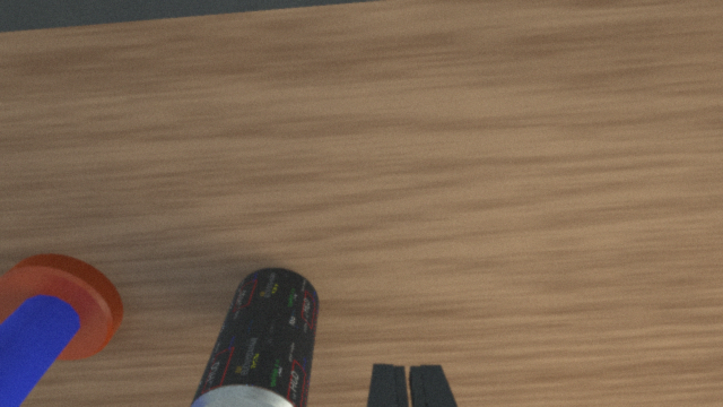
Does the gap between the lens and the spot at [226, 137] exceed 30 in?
nope
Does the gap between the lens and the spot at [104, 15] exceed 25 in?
nope
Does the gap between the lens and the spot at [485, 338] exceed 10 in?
yep
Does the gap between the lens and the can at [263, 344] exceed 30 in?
nope
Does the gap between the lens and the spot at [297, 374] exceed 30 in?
nope
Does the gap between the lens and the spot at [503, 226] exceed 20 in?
nope
